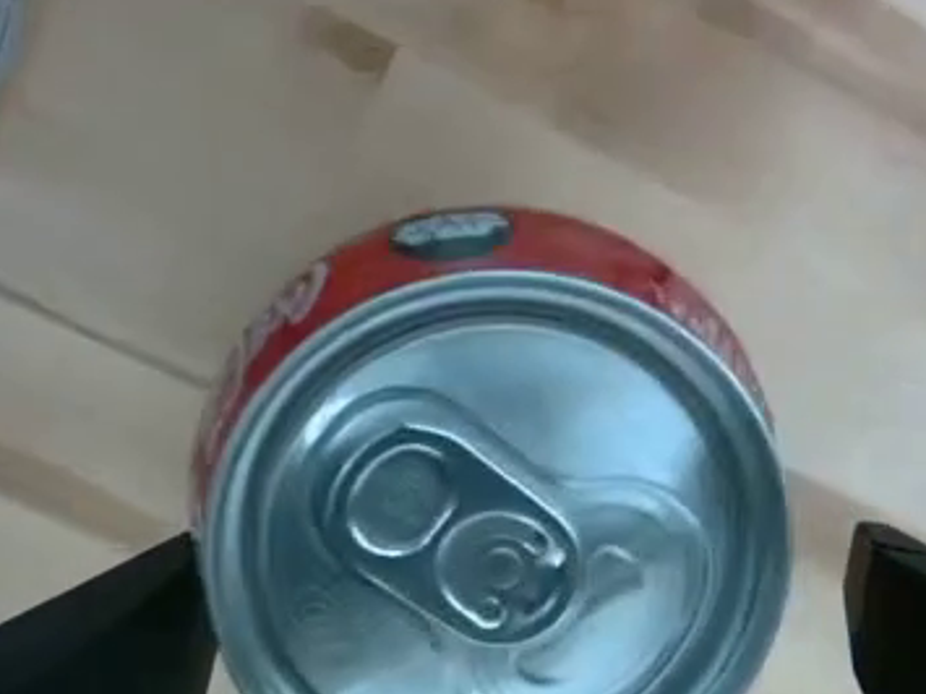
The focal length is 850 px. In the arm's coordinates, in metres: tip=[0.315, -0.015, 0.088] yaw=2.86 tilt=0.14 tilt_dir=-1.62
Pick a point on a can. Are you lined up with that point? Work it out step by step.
Can: pixel (491, 520)
Going straight down, the gripper lands at: (548, 575)
Gap right in the picture ≈ -0.007 m
Gap up in the picture ≈ 0.011 m
Picture right, in the arm's axes = (cos(yaw), sin(yaw)) = (cos(2.86), sin(2.86)) = (-0.961, 0.278)
Picture up, in the arm's axes = (-sin(yaw), cos(yaw)) = (-0.278, -0.961)
Move = gap right · picture right + gap up · picture up = -0.007 · (-0.961, 0.278) + 0.011 · (-0.278, -0.961) = (0.004, -0.013) m
Target = tip + move = (0.315, -0.015) + (0.004, -0.013) = (0.319, -0.028) m
Distance to move = √(0.004² + (-0.013)²) = 0.014 m
Lined up (within 0.02 m)? 0.014 < 0.02, so yes
